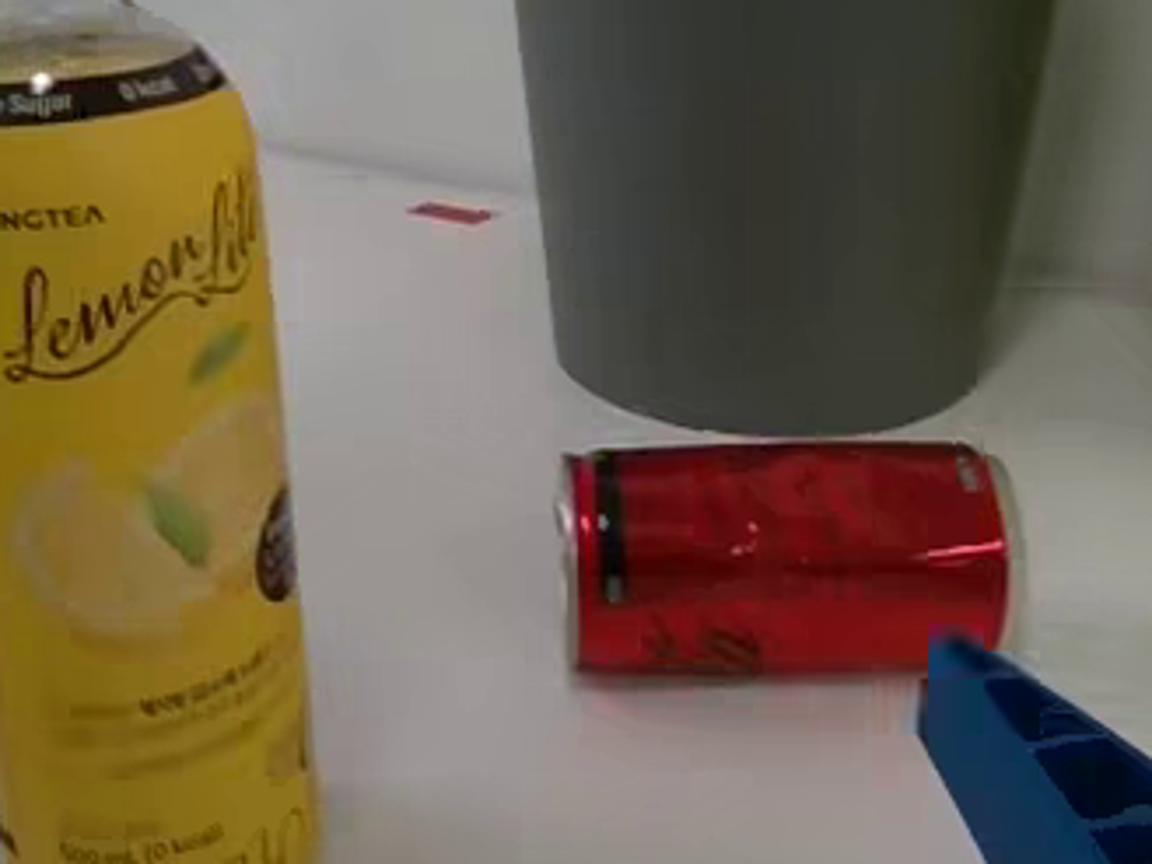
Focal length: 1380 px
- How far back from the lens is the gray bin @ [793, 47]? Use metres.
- about 0.40 metres
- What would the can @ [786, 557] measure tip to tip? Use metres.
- about 0.10 metres
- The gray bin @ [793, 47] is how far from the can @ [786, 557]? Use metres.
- about 0.16 metres
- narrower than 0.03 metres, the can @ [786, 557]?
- no
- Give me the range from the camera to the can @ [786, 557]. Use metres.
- about 0.31 metres
